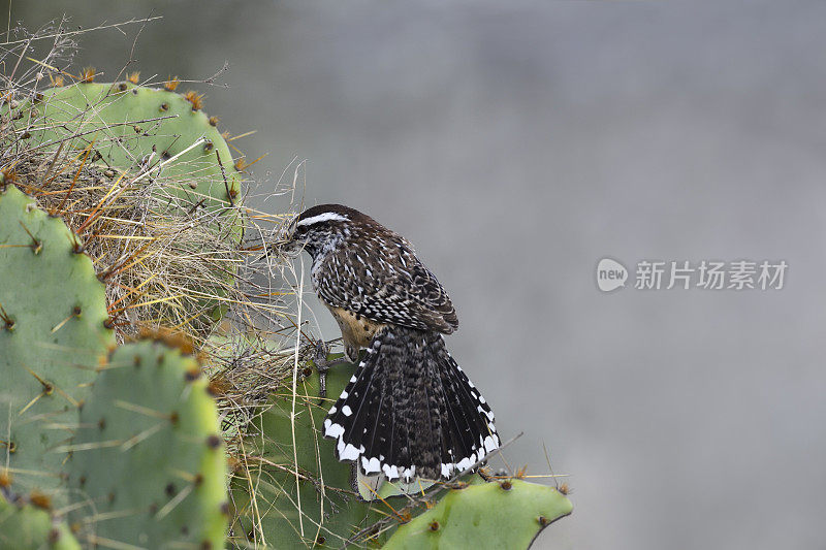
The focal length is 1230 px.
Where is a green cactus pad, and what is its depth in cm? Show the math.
Location: (149, 156)
Edge pixels: (52, 88), (242, 230)
Size in pixels = sqrt((242 - 52)**2 + (230 - 88)**2) = 237 px
Real size ~ 14.2 cm
Depth = focal length * real size / size in pixels = 1230 * 14.2 / 237 = 73.7 cm
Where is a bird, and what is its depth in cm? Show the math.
Location: (396, 357)
Edge pixels: (335, 204), (442, 479)
Size in pixels = sqrt((442 - 335)**2 + (479 - 204)**2) = 295 px
Real size ~ 16.7 cm
Depth = focal length * real size / size in pixels = 1230 * 16.7 / 295 = 69.6 cm
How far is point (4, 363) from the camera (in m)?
0.541
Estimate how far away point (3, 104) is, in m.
0.700
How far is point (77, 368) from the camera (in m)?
0.543
